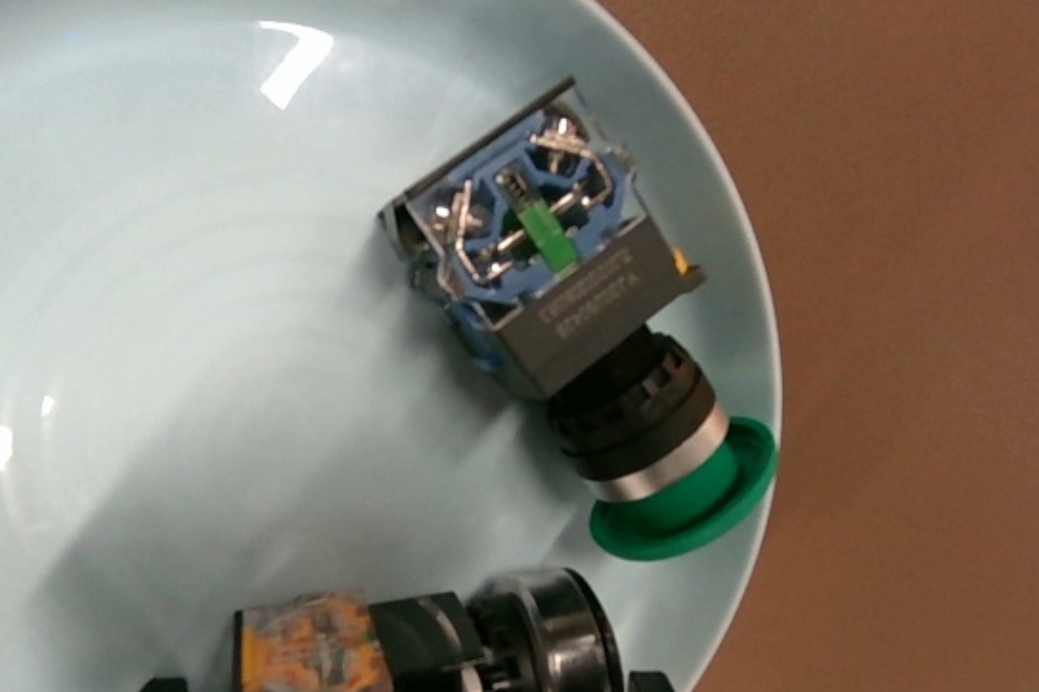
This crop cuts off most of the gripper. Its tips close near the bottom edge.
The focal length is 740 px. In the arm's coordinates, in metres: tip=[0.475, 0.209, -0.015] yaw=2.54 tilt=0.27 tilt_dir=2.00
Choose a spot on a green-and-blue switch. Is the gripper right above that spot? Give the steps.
Green-and-blue switch: at (559, 259)
Spot straight below the gripper: (412, 689)
Gap right in the picture ≈ 0.021 m
Gap up in the picture ≈ 0.095 m
Picture right, in the arm's axes = (cos(yaw), sin(yaw)) = (cos(2.54), sin(2.54)) = (-0.824, 0.566)
Picture up, in the arm's axes = (-sin(yaw), cos(yaw)) = (-0.566, -0.824)
Move = gap right · picture right + gap up · picture up = 0.021 · (-0.824, 0.566) + 0.095 · (-0.566, -0.824) = (-0.071, -0.066) m
New position = tip + move = (0.475, 0.209) + (-0.071, -0.066) = (0.404, 0.143) m
Length of the move = √((-0.071)² + (-0.066)²) = 0.097 m
Lined up (within 0.02 m)? 0.097 ≥ 0.02, so no
